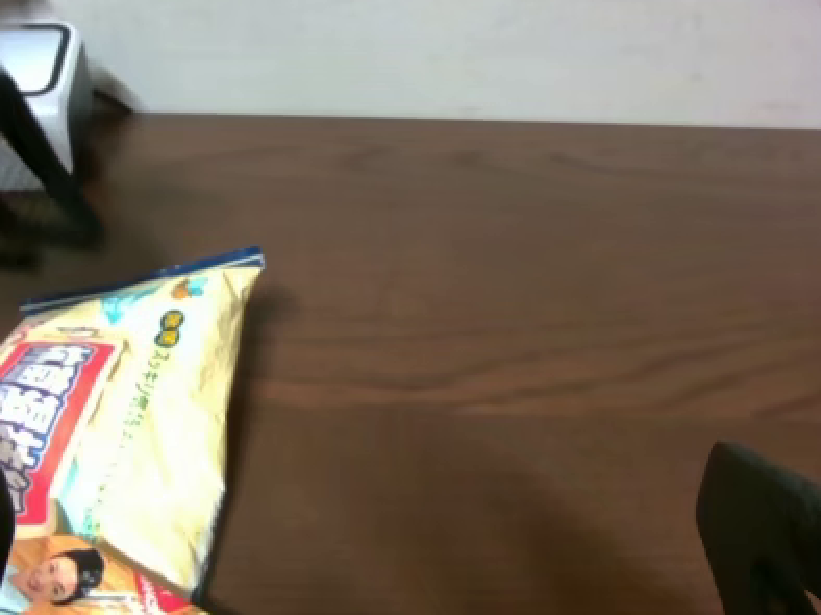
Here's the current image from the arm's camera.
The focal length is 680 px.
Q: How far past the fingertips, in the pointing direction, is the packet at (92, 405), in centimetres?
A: 13.1 cm
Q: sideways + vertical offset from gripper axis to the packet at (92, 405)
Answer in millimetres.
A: 93 mm to the left, 76 mm down
